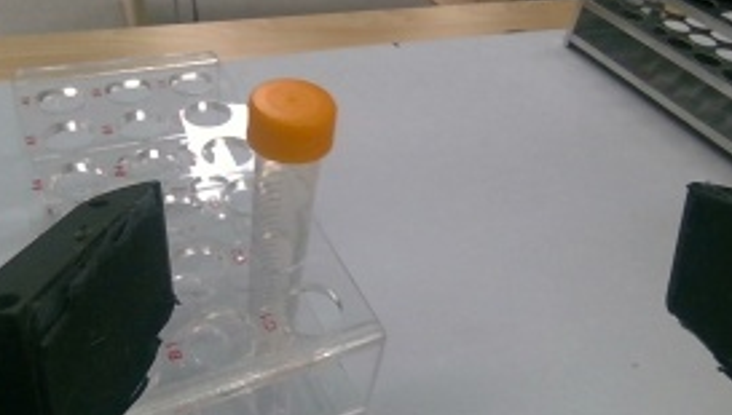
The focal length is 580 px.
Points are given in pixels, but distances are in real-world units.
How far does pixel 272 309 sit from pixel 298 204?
0.093ft

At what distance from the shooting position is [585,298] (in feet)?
0.89

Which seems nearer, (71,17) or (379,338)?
(379,338)

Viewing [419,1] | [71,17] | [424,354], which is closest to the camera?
[424,354]

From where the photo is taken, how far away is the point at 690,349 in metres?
0.26

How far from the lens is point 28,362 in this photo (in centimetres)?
6.1

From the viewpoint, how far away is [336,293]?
0.16 meters

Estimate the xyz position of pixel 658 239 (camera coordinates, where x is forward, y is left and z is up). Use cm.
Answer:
(30.8, -15.4, -1.7)

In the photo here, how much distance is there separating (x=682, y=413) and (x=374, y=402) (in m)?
0.12

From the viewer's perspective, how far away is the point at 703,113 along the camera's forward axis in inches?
15.15

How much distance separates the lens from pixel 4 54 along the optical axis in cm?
39.3

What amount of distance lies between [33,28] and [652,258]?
6.408ft

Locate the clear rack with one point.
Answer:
[194, 322]

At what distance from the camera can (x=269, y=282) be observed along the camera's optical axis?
0.16 m

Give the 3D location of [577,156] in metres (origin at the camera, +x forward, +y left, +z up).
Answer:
(0.358, -0.130, 0.031)

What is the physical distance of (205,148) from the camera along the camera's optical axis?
20.2 centimetres

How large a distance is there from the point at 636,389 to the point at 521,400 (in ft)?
0.17

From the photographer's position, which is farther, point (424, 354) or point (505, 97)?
point (505, 97)
